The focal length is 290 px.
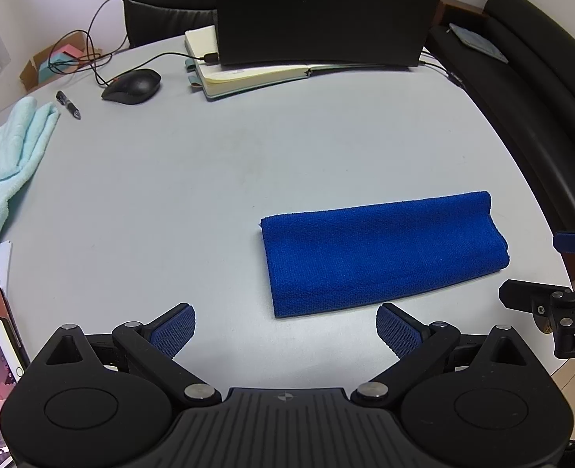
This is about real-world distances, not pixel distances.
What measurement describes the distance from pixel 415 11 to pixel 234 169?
1.106 ft

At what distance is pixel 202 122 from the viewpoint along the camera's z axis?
330 millimetres

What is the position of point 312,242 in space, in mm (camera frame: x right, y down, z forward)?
(21, 7, 244)

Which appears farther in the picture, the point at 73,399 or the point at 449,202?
the point at 449,202

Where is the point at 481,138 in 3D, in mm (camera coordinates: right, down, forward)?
(279, -137, 341)

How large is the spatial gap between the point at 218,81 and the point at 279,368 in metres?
0.326

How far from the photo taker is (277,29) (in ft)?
0.992

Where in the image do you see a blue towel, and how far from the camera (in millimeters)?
[381,252], 243 millimeters

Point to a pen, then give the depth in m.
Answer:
[68, 105], 0.348 m

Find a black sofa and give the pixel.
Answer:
(534,107)

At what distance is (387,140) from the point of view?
0.325 metres

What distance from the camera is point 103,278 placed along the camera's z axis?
244mm

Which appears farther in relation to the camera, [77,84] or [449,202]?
[77,84]

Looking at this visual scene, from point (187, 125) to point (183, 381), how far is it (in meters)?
0.327

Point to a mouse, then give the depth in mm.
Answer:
(132, 87), 336 mm

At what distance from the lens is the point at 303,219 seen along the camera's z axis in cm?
24.4

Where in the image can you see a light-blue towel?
[4,158]

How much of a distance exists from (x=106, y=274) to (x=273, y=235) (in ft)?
0.552

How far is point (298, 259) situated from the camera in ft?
0.771

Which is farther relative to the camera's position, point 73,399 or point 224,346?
point 224,346

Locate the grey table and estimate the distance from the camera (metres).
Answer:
(201, 182), 0.291 metres

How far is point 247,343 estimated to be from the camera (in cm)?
22.6

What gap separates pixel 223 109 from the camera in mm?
340
